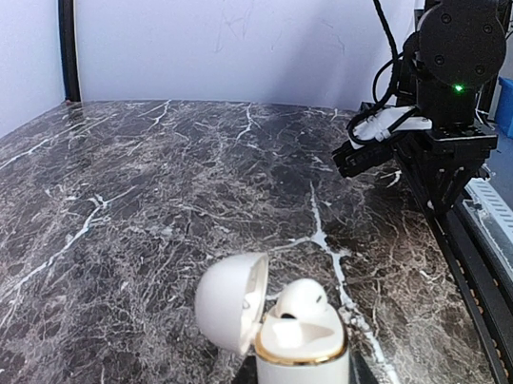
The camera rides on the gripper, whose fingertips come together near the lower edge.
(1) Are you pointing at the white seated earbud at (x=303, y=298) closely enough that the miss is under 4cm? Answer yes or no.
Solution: Yes.
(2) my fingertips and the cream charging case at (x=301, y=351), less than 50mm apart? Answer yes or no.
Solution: Yes.
